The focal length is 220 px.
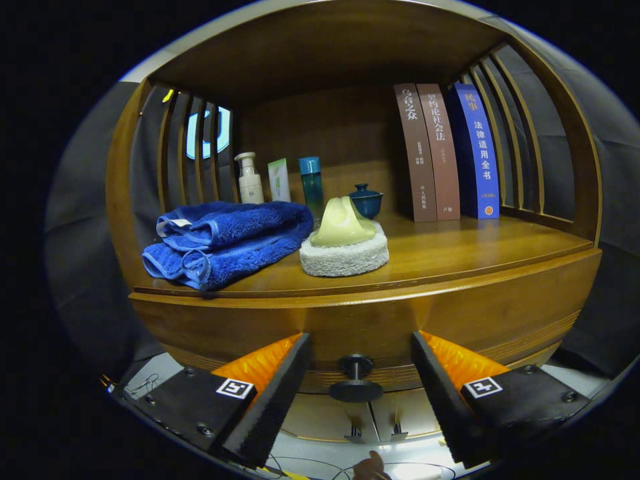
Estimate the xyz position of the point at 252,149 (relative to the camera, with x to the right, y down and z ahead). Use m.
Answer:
(-0.176, -0.252, 0.479)

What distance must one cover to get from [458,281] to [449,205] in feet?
0.678

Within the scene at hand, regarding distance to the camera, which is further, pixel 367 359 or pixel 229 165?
pixel 229 165

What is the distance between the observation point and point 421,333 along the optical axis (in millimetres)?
115

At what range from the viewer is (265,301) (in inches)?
5.73

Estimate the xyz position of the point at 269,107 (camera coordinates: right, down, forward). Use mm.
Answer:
(-146, -374, 439)

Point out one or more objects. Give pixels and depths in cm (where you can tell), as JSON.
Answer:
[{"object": "yellow-green handle", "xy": [341, 227], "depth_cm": 16.8}, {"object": "folded blue towel", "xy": [225, 243], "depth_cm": 19.0}, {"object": "dark round drawer knob", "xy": [356, 380]}, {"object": "countertop", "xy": [465, 250], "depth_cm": 16.1}, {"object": "cabinet", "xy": [131, 200]}]

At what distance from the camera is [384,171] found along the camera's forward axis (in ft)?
1.436

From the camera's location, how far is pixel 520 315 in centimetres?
10.0

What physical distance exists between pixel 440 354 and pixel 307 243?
141 mm

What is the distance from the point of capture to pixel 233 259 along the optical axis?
18.1 cm

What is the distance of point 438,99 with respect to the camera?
0.227 meters

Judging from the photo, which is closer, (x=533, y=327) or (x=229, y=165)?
(x=533, y=327)

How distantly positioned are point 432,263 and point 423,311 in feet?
0.170

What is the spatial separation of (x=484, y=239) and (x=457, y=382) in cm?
17.6

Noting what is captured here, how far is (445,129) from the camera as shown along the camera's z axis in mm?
242

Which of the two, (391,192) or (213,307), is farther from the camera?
(391,192)

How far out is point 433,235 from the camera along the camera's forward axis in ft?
0.732
